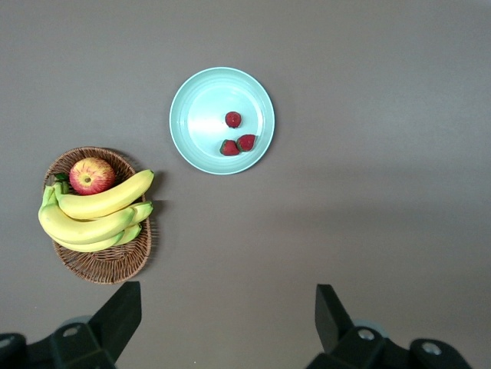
How much more must the gripper move forward for its fingers to be level with the small red strawberry at (246, 141)? No need to be exact. The small red strawberry at (246, 141) is 16in ahead.
Up-down offset from the TCP line to the small red strawberry at (246, 141), per the wrist camera? No need to be exact. A correction of 4in up.
